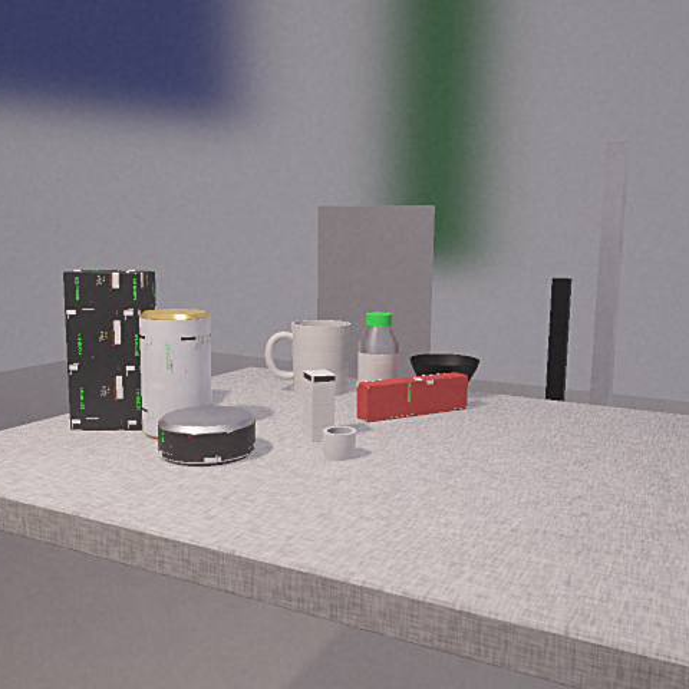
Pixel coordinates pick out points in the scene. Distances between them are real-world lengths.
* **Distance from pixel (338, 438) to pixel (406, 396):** 7 inches
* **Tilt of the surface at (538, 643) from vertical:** 0°
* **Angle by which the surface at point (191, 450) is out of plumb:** 0°
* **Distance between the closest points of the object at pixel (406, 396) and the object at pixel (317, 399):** 2 inches
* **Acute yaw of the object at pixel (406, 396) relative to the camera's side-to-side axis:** 28°
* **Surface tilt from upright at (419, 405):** 0°
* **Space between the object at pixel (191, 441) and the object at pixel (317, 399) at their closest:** 2 inches
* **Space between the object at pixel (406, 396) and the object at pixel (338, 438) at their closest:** 4 inches
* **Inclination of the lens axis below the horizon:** 8°
